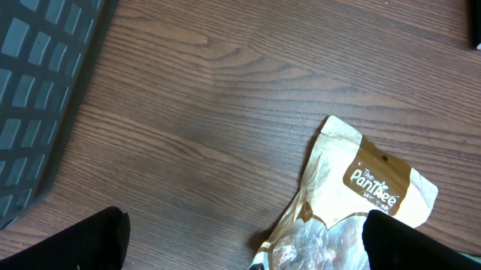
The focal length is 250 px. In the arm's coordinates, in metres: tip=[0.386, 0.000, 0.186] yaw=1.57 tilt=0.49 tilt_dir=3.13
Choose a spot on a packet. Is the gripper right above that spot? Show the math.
Packet: at (358, 181)
Spot straight below the gripper: (240, 169)
Gap right in the image ~ 0.125 m
Gap up in the image ~ -0.009 m
Image right, in the arm's axes = (cos(yaw), sin(yaw)) = (cos(1.57), sin(1.57)) = (0.001, 1.000)
Image up, in the arm's axes = (-sin(yaw), cos(yaw)) = (-1.000, 0.001)
Move = gap right * image right + gap up * image up = 0.125 * (0.001, 1.000) + (-0.009) * (-1.000, 0.001) = (0.009, 0.125) m
Target = tip + move = (0.386, 0.000) + (0.009, 0.125) = (0.395, 0.125) m
Length of the move = sqrt(0.009**2 + 0.125**2) = 0.125 m
Lined up (within 0.02 m)? 0.125 >= 0.02, so no
